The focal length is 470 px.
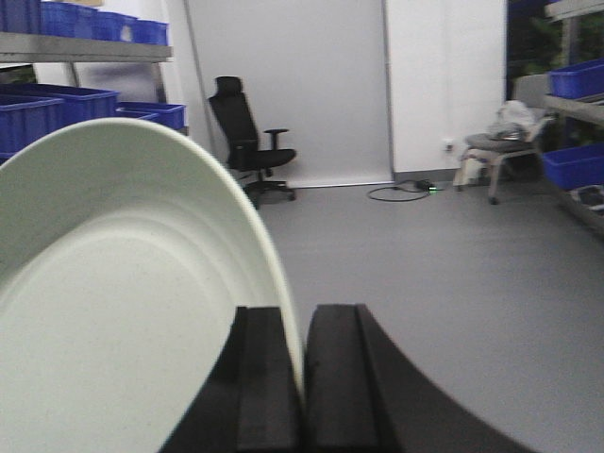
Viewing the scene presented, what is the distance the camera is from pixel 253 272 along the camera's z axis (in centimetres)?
15.1

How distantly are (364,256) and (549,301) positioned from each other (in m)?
0.953

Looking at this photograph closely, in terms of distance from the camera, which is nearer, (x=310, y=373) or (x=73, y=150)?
(x=310, y=373)

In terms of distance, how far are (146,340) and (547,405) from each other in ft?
5.157

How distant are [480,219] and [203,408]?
3.115 meters

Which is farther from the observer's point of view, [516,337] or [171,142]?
[516,337]

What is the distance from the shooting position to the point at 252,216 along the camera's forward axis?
0.466 feet

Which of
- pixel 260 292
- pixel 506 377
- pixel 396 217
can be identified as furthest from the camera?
pixel 396 217

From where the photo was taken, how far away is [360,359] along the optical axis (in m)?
0.094

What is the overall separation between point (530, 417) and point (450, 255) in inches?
47.40

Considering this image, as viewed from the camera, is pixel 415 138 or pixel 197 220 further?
pixel 415 138

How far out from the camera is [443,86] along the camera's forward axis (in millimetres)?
3707

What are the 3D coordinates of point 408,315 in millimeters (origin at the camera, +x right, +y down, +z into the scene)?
(448, 436, 1969)

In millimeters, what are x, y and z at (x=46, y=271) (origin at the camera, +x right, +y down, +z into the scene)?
(-106, 25, 199)

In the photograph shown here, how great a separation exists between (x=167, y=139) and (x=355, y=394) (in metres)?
0.107

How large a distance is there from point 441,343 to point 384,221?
1429 millimetres

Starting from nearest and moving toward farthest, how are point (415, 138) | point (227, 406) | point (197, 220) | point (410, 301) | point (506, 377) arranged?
point (227, 406) < point (197, 220) < point (506, 377) < point (410, 301) < point (415, 138)

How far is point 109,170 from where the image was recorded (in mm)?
183

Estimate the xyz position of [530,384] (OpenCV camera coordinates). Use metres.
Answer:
(0.732, 0.553, 1.516)

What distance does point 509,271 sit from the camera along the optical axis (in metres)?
2.280

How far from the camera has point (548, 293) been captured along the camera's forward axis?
2.036 m

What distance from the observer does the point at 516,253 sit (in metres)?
2.452

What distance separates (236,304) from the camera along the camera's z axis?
0.521 ft
